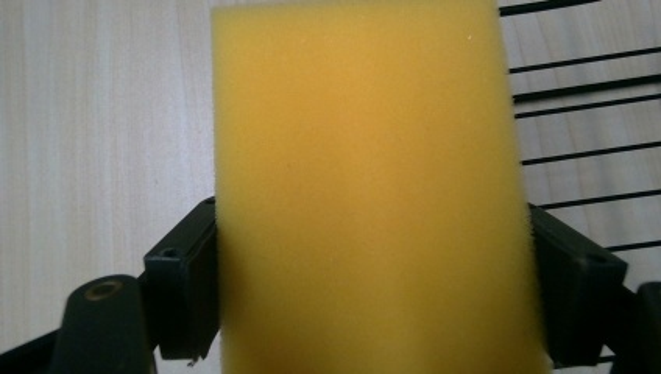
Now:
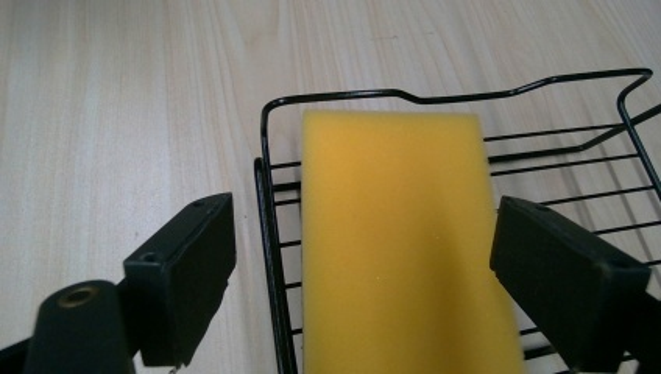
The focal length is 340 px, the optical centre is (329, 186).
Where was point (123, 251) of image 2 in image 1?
[144, 200]
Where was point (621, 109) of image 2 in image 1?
out of view
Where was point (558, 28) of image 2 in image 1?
out of view
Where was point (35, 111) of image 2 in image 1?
[50, 53]
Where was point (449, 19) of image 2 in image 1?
out of view
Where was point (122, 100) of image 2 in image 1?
[134, 37]
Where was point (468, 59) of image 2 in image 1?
out of view
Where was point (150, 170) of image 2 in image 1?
[166, 113]
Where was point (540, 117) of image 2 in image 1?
[640, 32]
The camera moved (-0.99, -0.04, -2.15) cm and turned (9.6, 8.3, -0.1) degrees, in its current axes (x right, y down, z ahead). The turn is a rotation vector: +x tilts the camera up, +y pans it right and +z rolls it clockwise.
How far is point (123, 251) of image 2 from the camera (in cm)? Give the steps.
Same point in image 1: (144, 200)
Lens distortion: small
Corrected for the turn = (144, 200) rotated by (-9.6, -8.3, 0.1) degrees = (69, 262)
Disparity in x = 69 − 123 = -54 px
Pixels from centre = 69 − 329 = -260 px
Depth = (focal length × move right − pixels from centre × move ahead) ÷ disparity = (340 × (-0.99) − (-260) × (-2.15)) ÷ (-54) = (-336.6 − 559) ÷ (-54) = -895.6 ÷ (-54) = 16.6 cm
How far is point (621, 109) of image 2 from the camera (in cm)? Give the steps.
Same point in image 1: out of view, so can't triangulate
Estimated depth ≈ 19.4 cm
